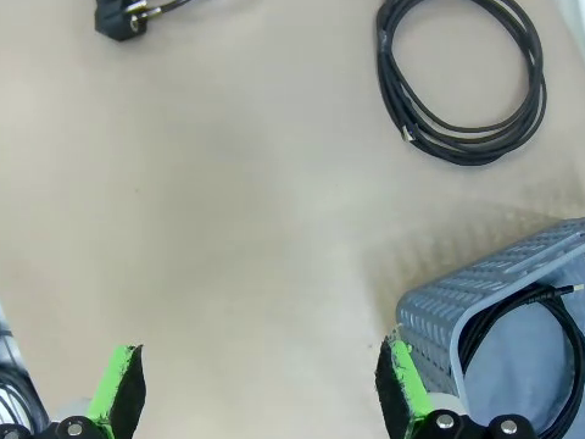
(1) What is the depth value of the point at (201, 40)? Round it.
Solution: 33 cm
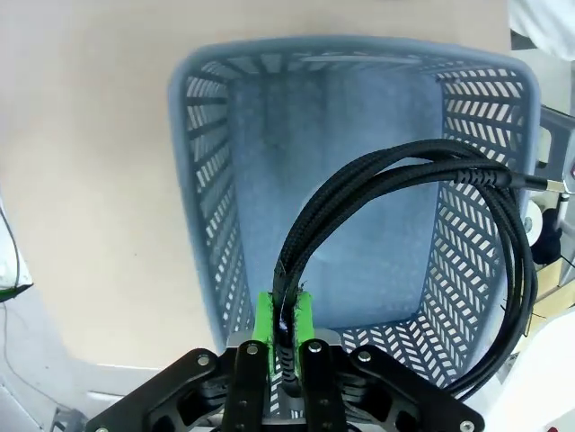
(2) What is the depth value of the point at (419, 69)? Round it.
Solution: 23 cm
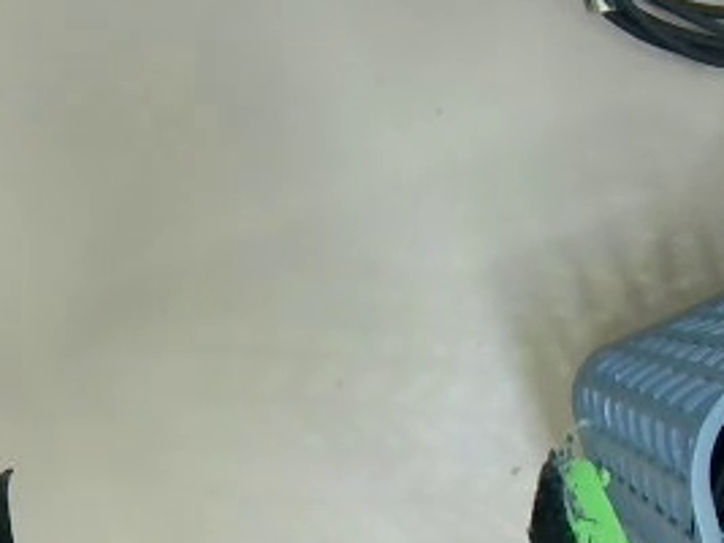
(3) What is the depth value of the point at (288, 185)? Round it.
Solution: 33 cm
